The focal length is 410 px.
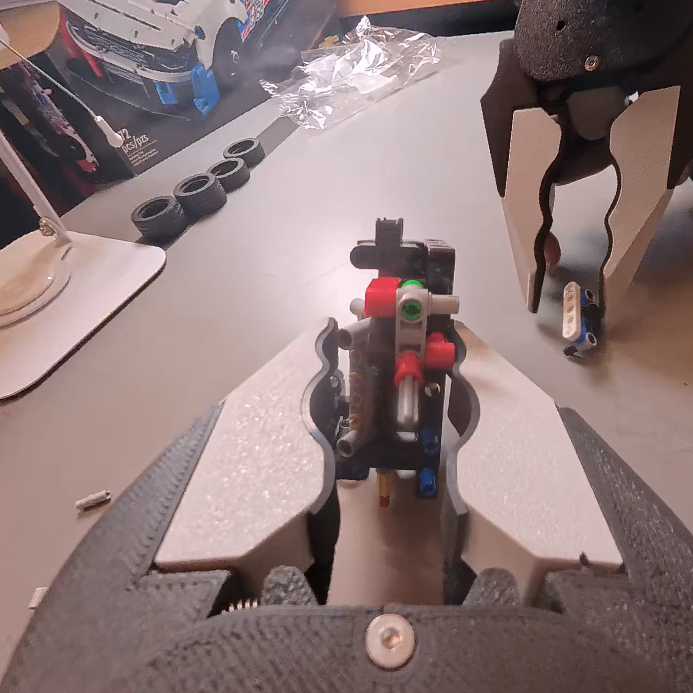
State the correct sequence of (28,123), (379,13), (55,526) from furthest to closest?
(379,13)
(28,123)
(55,526)

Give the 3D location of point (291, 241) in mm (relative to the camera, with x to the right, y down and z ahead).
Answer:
(-41, -86, 349)

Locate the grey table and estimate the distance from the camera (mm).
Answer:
(222, 349), 286 mm

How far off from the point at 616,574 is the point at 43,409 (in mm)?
336

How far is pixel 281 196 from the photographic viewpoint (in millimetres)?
405

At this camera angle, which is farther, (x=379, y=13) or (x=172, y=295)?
(x=379, y=13)

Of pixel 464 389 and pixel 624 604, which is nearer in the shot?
pixel 624 604

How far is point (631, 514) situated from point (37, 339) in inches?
15.68

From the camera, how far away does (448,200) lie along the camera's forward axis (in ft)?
1.079

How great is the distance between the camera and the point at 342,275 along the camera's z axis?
0.994 ft

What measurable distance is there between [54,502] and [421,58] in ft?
1.881

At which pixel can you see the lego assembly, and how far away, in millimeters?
(399, 365), 112 millimeters

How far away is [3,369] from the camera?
32.9cm

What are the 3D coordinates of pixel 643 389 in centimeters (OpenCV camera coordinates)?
(14.6, 2.1, 18.2)

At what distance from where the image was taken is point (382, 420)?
0.133 m

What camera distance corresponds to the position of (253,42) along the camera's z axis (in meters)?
0.556

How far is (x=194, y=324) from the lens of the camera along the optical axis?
12.25 inches

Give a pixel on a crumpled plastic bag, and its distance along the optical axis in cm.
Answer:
(354, 76), 51.2 cm

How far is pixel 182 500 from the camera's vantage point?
75 mm

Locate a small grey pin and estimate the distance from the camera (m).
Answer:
(92, 500), 0.229 m

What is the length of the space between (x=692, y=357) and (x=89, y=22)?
0.595 meters
